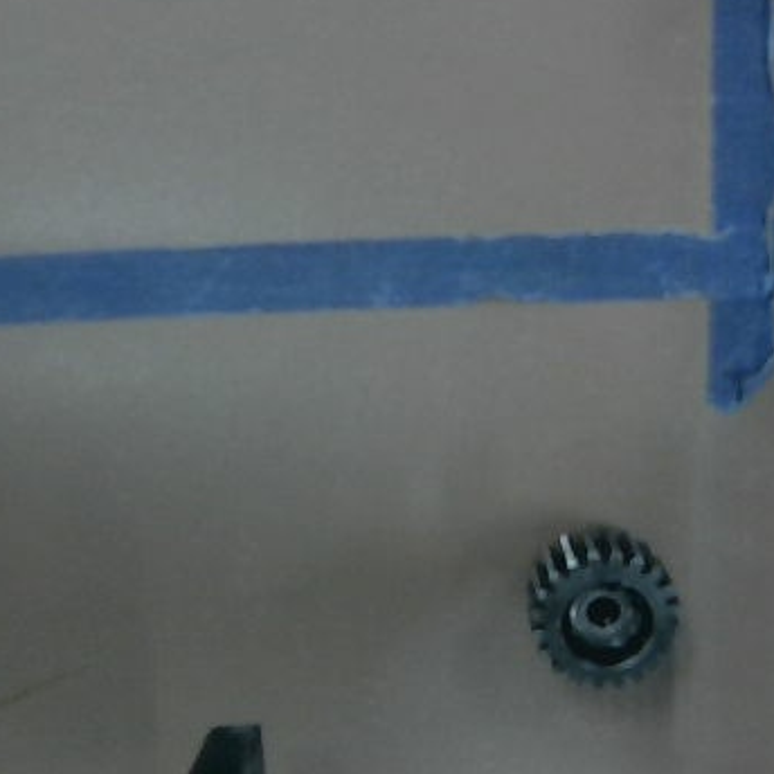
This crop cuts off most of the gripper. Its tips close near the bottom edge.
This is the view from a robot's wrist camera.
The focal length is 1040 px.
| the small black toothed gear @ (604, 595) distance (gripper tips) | 3 cm |
